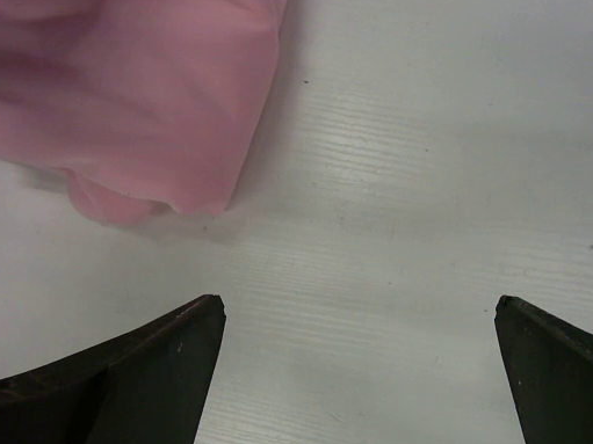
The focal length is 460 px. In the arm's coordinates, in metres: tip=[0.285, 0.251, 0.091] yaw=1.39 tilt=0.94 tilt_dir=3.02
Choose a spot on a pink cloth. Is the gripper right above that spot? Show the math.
Pink cloth: pixel (132, 71)
Spot straight below the gripper: (375, 297)
Gap right in the picture ~ -0.104 m
Gap up in the picture ~ 0.103 m
Picture right, in the arm's axes = (cos(yaw), sin(yaw)) = (cos(1.39), sin(1.39)) = (0.180, 0.984)
Picture up, in the arm's axes = (-sin(yaw), cos(yaw)) = (-0.984, 0.180)
Move = gap right * picture right + gap up * picture up = -0.104 * (0.180, 0.984) + 0.103 * (-0.984, 0.180) = (-0.120, -0.084) m
New position = tip + move = (0.285, 0.251) + (-0.120, -0.084) = (0.165, 0.167) m
Length of the move = sqrt((-0.120)**2 + (-0.084)**2) = 0.146 m
Lined up (within 0.02 m)? 0.146 >= 0.02, so no
